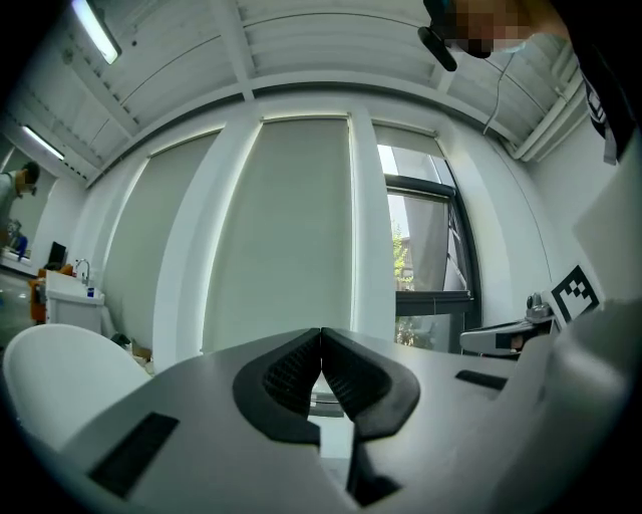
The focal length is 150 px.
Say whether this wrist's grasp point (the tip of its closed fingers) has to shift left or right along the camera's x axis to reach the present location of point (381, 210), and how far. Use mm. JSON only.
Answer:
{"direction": "right", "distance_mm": 255}

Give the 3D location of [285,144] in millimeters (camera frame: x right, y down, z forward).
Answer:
(-306, -904, 1046)

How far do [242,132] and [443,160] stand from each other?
1782 mm

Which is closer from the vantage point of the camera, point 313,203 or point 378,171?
point 378,171

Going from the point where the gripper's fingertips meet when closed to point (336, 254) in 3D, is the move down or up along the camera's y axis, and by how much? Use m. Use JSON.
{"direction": "up", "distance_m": 0.059}

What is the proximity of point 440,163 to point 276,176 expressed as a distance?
1484mm

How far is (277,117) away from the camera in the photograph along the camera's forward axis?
3.674 feet

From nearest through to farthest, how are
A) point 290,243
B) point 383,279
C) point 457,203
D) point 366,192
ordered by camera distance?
point 383,279, point 366,192, point 290,243, point 457,203

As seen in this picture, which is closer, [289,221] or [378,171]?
[378,171]

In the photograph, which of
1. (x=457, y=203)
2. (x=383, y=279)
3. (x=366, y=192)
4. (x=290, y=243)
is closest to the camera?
(x=383, y=279)

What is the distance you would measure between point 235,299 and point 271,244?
0.377m

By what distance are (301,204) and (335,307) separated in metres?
0.628

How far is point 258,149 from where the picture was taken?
3.436ft

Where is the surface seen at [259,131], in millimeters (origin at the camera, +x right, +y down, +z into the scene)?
(-599, -1171, 1123)

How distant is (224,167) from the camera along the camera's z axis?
0.841 m

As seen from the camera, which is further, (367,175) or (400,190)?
(400,190)

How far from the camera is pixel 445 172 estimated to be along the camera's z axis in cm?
104.8

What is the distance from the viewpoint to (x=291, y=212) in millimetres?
878

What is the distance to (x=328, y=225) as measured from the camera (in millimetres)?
849

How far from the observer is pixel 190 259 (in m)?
0.665

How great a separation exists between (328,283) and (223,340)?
69.4cm

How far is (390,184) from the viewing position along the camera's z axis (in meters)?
1.039

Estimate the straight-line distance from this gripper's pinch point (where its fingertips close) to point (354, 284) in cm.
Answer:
65.4

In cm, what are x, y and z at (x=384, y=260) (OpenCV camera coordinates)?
(24.5, 2.0, 57.7)

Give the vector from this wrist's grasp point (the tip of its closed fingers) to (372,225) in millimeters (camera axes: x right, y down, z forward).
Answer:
(204, -182, 513)

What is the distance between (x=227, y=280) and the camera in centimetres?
79.1

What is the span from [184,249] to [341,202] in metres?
0.942
